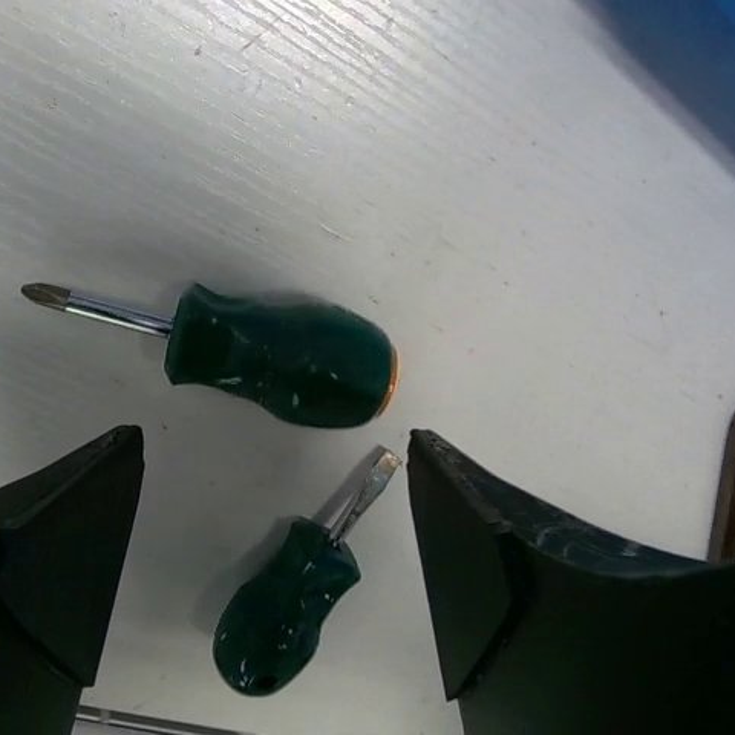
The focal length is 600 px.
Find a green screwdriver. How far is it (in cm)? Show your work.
Location: (268, 628)
Opposite edges: (233, 686), (389, 451)
Span in pixels = sqrt((389 - 233)^2 + (686 - 451)^2) = 282 px
Real span: about 9.4 cm
Depth = focal length * real span / span in pixels = 600 * 9.4 / 282 = 20.0 cm
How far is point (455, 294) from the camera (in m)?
0.182
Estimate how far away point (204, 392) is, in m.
0.182
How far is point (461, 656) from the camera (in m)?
0.101
